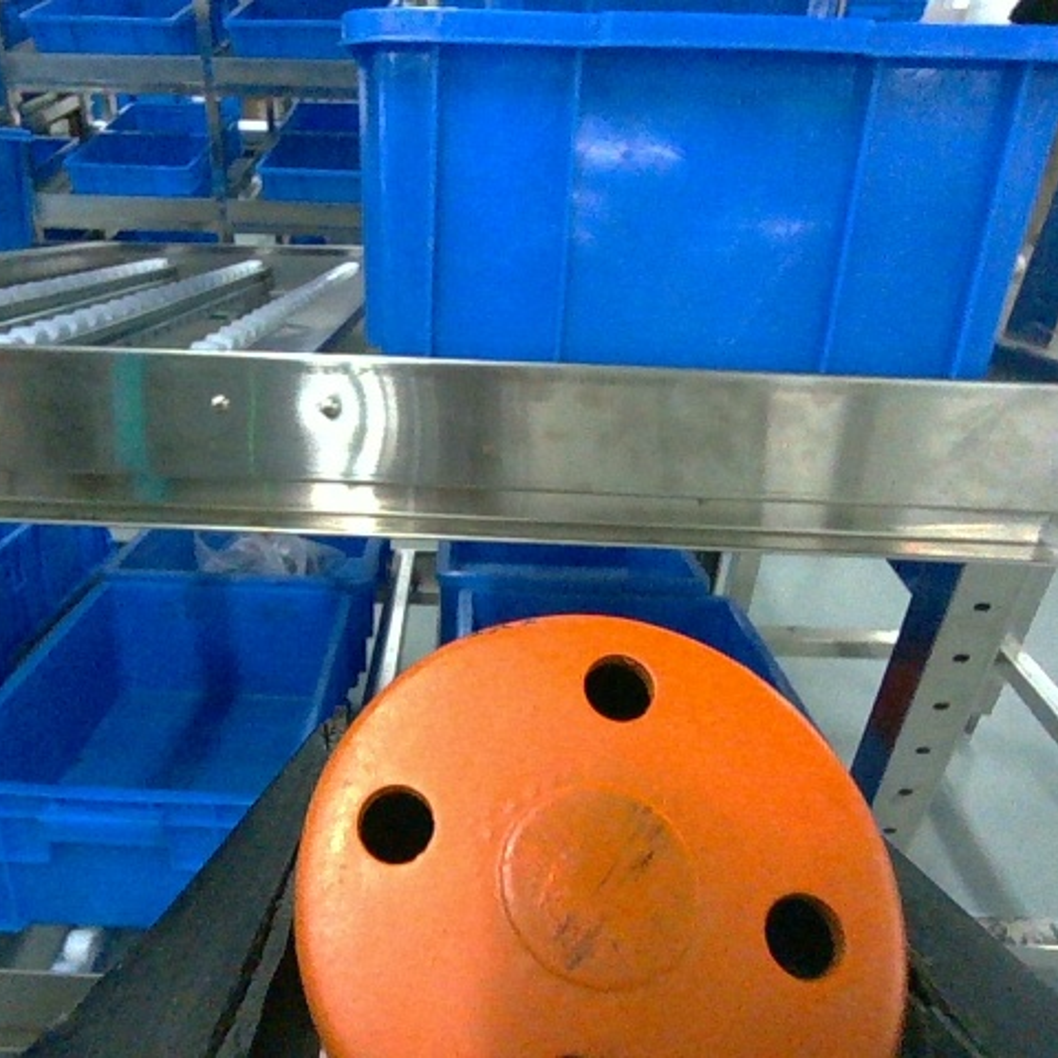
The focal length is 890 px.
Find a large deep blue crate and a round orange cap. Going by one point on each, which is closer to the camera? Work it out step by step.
Large deep blue crate: at (710, 186), depth ≈ 41.6 cm
Round orange cap: at (600, 847), depth ≈ 6.4 cm
Comparison: 6.4 < 41.6
Closer to the camera: round orange cap
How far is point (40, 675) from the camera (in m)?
0.92
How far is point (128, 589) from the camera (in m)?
1.09
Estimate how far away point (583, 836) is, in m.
0.07
